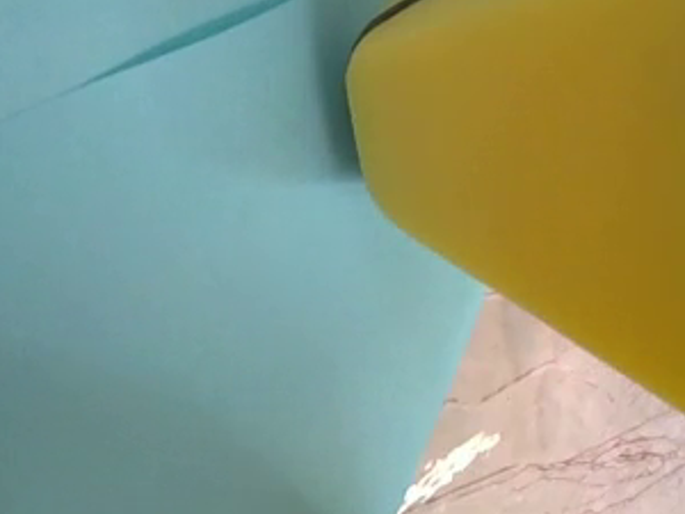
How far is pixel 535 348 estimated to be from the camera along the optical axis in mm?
101

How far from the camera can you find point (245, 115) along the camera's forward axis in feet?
0.23

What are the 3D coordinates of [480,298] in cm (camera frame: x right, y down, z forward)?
(1.4, 0.4, 9.3)

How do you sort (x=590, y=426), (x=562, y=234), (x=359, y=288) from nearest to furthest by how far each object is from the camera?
(x=562, y=234)
(x=359, y=288)
(x=590, y=426)

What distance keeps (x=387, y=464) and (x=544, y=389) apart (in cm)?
2.4

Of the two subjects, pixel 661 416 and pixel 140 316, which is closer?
pixel 140 316

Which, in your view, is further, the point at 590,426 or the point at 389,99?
the point at 590,426

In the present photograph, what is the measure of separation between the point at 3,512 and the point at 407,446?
4.0cm

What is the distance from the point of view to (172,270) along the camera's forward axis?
2.75 inches

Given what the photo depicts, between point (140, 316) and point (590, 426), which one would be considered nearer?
point (140, 316)

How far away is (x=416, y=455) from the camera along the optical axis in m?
0.09

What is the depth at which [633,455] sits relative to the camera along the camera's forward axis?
11.9 cm

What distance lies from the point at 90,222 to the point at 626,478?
8.5 cm

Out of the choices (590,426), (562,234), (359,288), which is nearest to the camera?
(562,234)

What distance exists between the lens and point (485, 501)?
10.2cm

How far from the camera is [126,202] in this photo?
0.218ft

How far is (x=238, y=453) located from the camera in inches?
3.06

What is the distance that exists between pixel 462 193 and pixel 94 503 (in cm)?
3.7

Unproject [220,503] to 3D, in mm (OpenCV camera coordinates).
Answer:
(-11, 22, 78)

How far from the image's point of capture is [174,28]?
0.07 meters

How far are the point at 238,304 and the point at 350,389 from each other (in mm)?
16

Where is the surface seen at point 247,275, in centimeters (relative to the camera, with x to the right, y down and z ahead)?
(-0.8, 0.2, 7.4)

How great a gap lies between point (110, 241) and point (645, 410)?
8.0cm
